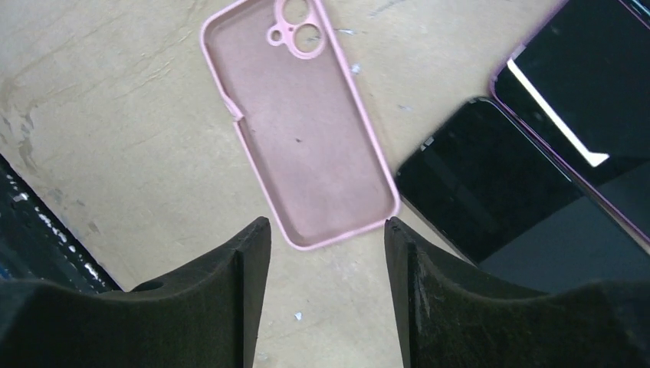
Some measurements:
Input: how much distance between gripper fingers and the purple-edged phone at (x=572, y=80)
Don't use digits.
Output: One hundred forty-seven millimetres
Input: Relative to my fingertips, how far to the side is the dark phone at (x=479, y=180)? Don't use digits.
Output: Eighty-five millimetres to the right
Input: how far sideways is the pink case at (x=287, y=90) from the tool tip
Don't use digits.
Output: Twenty-five millimetres to the left
